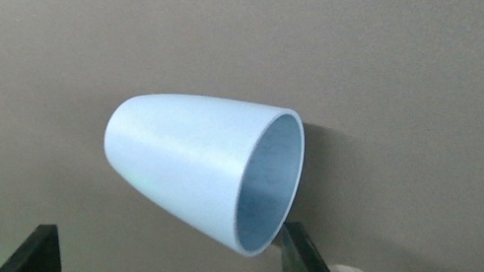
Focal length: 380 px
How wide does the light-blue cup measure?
Looks like 2.6 inches.
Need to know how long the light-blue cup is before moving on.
4.4 inches.
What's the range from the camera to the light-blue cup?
The depth is 6.7 inches.
